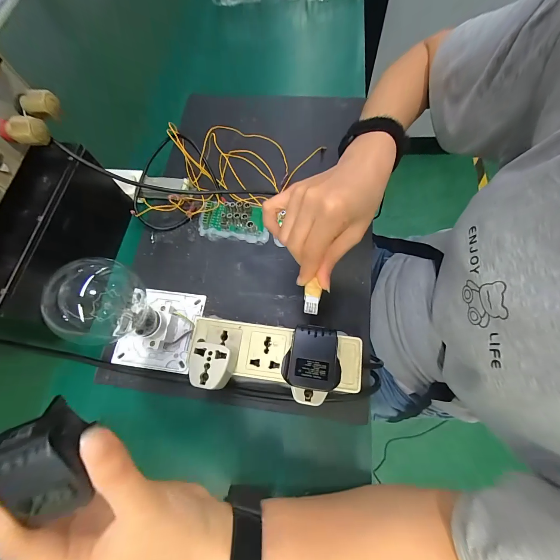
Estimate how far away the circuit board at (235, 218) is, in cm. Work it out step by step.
Edge pixels: (200, 217), (262, 221)
Real size: about 7.9 cm
Apparent size = sqrt((262 - 200)^2 + (221 - 217)^2) = 62 px
Focal length: about 270 px
Distance = focal length * real size / apparent size = 270 * 7.9 / 62 = 34.4 cm
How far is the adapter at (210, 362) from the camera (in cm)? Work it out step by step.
Edge pixels: (210, 343), (210, 389)
Real size: about 4.4 cm
Apparent size = 389 - 343 = 46 px
Distance = focal length * real size / apparent size = 270 * 4.4 / 46 = 25.8 cm
